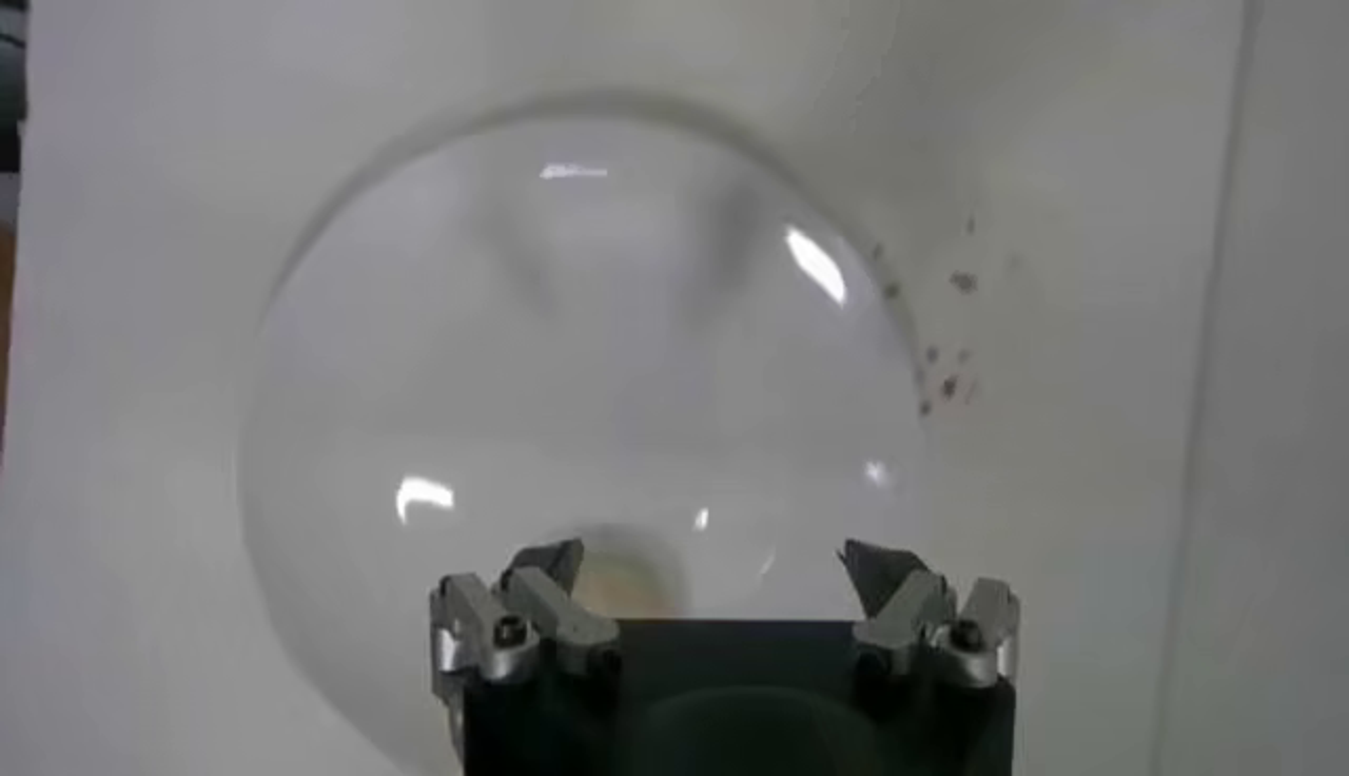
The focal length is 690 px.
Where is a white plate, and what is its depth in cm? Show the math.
Pixel: (587, 351)
Opposite edges: (245, 526), (881, 295)
Span in the image = √((881 - 245)² + (526 - 295)²) = 677 px
True span ≈ 32.4 cm
Distance from the camera = focal length · true span / span in the image = 690 · 32.4 / 677 = 33.0 cm
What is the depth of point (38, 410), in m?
0.306
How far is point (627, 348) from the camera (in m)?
0.343
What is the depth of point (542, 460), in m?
0.341
